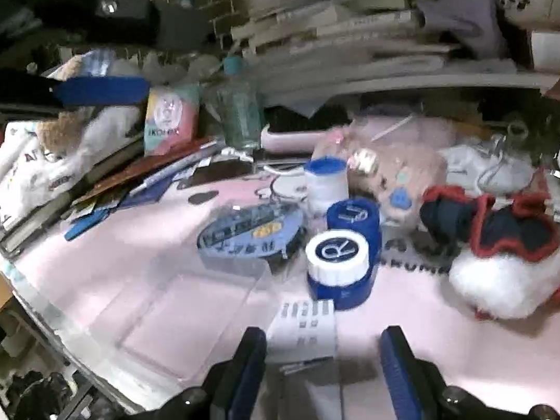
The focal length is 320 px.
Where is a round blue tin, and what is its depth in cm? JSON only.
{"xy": [249, 232], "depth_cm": 18.2}
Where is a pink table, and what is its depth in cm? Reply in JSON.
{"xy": [507, 368], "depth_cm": 11.3}
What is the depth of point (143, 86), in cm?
15.0
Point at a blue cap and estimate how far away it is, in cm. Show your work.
Location: (326, 164)
Edge pixels: (304, 165), (346, 165)
Apparent size = 346 − 304 = 42 px
Real size ≈ 2.9 cm
Depth = focal length × real size / apparent size = 320 × 2.9 / 42 = 22.1 cm
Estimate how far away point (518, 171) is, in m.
0.243
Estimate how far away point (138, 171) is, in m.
0.308
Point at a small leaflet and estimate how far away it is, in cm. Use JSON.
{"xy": [307, 357], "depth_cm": 11.4}
